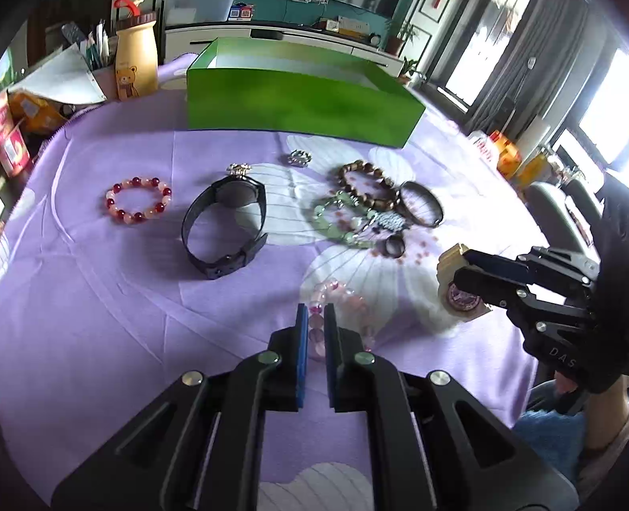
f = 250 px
Q1. In terms of depth, which comes first from the camera: the surface at column 372, row 316 or the surface at column 440, row 242?
A1. the surface at column 372, row 316

Q2. How far from the camera would you say the surface at column 361, row 204 is in centimetres? Round it.
A2. 21 cm

Q3. Is the surface at column 202, row 89 farther from the camera than the surface at column 262, row 100? (yes/no)
A3. no

Q4. In this picture, how far from the camera is the surface at column 402, row 248 in centimetres? Round it.
A4. 20 cm

